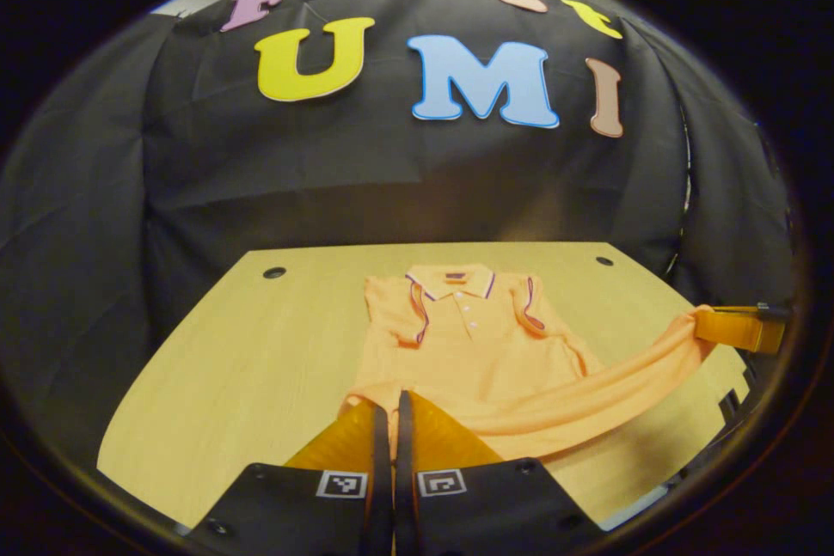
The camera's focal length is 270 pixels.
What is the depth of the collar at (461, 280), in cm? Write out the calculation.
True size ≈ 16.6 cm
Edge pixels: (415, 282), (494, 280)
Size in the image = √((494 − 415)² + (282 − 280)²) = 79 px
Depth = focal length × true size / size in the image = 270 × 16.6 / 79 = 56.7 cm
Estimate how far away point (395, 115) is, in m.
0.578
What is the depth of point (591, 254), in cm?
67.6
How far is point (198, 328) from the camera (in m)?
0.419
